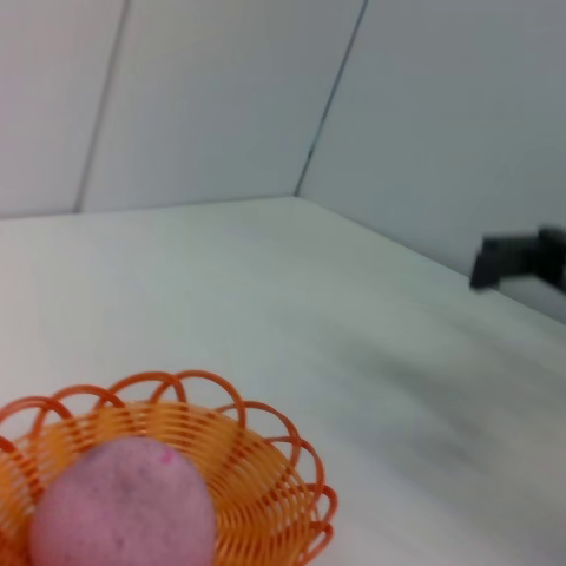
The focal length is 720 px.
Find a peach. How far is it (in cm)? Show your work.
Location: (122, 507)
Endpoints: (40, 501), (211, 501)
Span in the image = 211 - 40 = 171 px
Physical span ~ 5.8 cm
Depth = focal length * physical span / span in the image = 720 * 5.8 / 171 = 24.4 cm
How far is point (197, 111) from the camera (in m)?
0.68
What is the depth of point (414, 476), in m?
0.41
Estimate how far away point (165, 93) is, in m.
0.63
